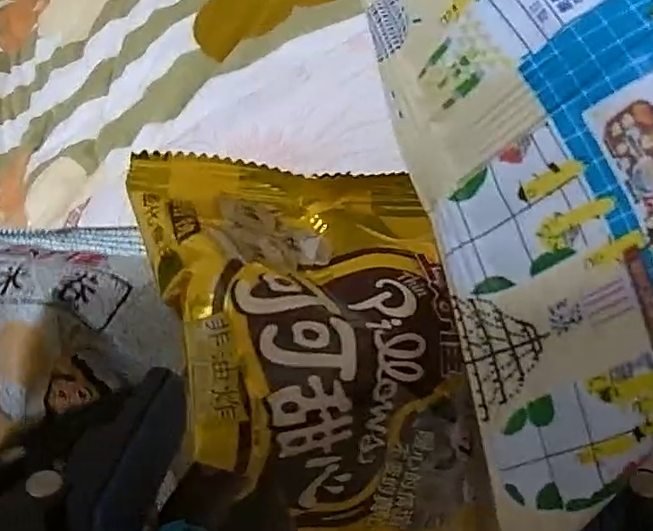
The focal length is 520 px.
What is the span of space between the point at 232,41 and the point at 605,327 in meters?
0.51

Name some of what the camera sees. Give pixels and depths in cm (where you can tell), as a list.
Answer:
- gold snack bag (305, 385): 9.8 cm
- cream-and-blue bag (619, 138)

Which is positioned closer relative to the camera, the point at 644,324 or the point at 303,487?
the point at 644,324

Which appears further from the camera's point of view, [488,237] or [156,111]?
[156,111]

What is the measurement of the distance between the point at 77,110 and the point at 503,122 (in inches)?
27.44

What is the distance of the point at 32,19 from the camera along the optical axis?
0.87 meters

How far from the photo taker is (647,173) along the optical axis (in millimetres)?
59

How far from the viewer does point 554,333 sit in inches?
2.68

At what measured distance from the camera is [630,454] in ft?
0.20

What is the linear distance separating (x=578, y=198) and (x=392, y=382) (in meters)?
0.06

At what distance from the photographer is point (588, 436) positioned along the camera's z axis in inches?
2.55

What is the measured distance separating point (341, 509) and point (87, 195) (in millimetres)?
514

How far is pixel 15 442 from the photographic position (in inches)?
4.59

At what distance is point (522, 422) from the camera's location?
0.07 m

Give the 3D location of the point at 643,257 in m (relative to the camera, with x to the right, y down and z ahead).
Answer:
(0.041, -0.001, 0.059)

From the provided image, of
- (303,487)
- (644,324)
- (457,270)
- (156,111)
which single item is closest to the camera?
(644,324)

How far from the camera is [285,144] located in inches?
15.84

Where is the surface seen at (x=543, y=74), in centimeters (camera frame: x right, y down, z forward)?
(3.2, -2.8, 6.9)
